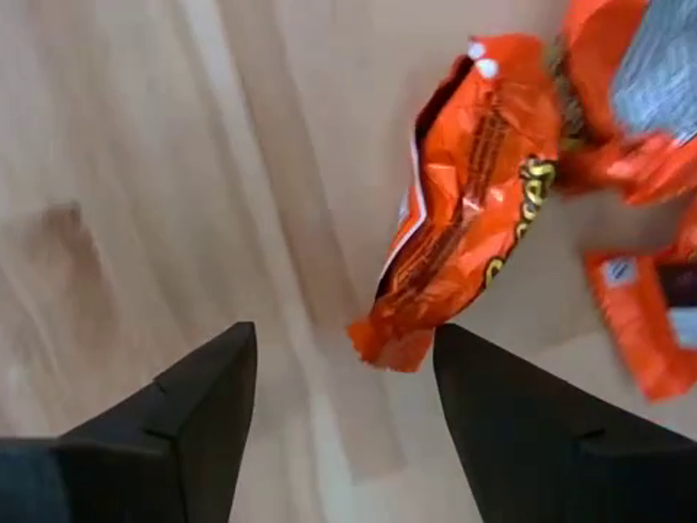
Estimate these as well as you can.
Up-down offset from the TCP line to the packet @ (487, 124), per the wrist camera?
A. down: 2.0 inches
B. up: 2.0 inches
=> B
Please say if the packet @ (487, 124) is on the left or right of the tool.
A. left
B. right
=> B
